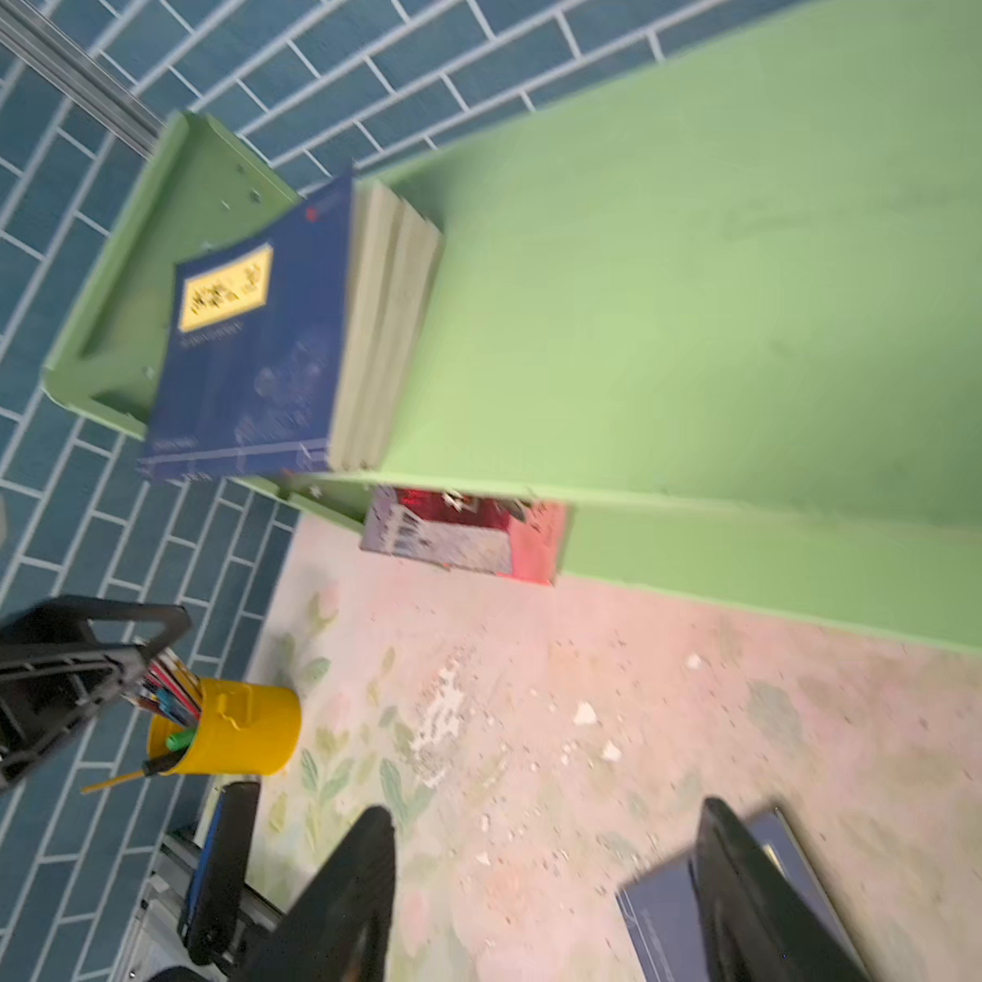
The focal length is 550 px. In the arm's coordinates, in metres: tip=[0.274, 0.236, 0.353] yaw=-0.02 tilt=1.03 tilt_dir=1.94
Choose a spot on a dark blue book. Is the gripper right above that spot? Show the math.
Dark blue book: pixel (252, 370)
Spot straight below the gripper: (810, 805)
Error right in the picture ≈ -0.183 m
Error up in the picture ≈ 0.189 m
Picture right, in the arm's axes = (cos(yaw), sin(yaw)) = (cos(-0.02), sin(-0.02)) = (1.000, -0.020)
Picture up, in the arm's axes = (-sin(yaw), cos(yaw)) = (0.020, 1.000)
Move = error right * picture right + error up * picture up = -0.183 * (1.000, -0.020) + 0.189 * (0.020, 1.000) = (-0.179, 0.193) m
New position = tip + move = (0.274, 0.236) + (-0.179, 0.193) = (0.095, 0.429) m
Distance to move = sqrt((-0.179)^2 + 0.193^2) = 0.263 m
Lined up (within 0.02 m)? 0.263 >= 0.02, so no
